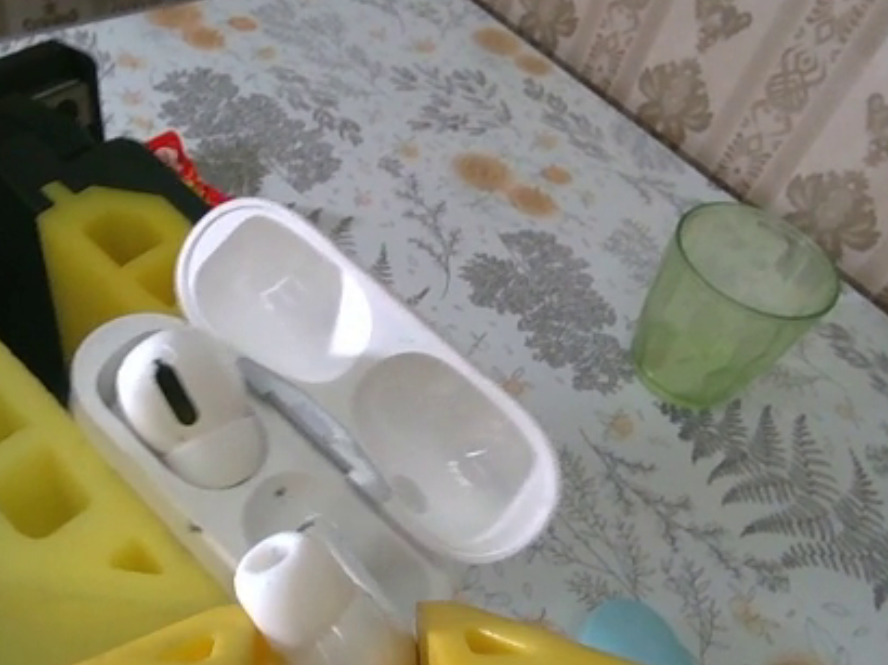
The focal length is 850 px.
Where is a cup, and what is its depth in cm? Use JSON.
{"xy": [735, 306], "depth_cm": 39.8}
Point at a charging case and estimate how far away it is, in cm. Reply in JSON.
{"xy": [345, 388], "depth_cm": 11.0}
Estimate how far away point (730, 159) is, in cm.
62.2
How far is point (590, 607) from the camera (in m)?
0.385
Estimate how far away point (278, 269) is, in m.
0.116
